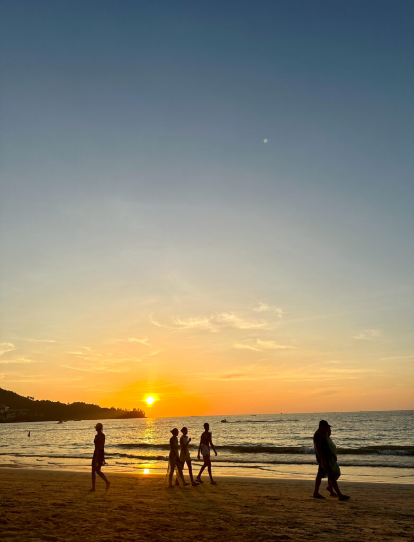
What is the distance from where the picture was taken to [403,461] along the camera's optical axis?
28094 millimetres

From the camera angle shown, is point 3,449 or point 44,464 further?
point 3,449

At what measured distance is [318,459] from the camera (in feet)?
38.8

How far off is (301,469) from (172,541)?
20.0 meters

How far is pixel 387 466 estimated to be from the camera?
85.6 ft

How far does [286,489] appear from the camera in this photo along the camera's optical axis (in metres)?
14.7

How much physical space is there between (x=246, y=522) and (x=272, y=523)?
0.54 metres

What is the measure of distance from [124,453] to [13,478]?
875 inches

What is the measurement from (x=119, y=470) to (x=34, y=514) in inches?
611

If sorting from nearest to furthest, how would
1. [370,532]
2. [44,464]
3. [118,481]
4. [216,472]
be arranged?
1. [370,532]
2. [118,481]
3. [216,472]
4. [44,464]

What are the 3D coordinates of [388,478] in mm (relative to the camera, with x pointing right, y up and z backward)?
(8746, -9994, -20125)

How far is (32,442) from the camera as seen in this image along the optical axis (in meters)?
59.1

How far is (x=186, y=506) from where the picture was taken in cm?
1051

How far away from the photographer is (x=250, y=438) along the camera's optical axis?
62.8 m

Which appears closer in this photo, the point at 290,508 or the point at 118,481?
the point at 290,508

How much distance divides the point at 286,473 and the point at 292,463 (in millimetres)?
7240

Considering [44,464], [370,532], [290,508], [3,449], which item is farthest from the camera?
[3,449]

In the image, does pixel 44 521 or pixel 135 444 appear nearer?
pixel 44 521

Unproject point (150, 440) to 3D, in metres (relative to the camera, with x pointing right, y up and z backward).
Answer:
(-8.90, -26.79, -66.06)

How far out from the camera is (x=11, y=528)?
7.64 meters

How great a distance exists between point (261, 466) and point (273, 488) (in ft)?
42.8

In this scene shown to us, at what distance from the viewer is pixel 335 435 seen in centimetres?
6134

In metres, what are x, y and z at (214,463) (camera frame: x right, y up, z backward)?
(0.54, -13.57, -29.42)
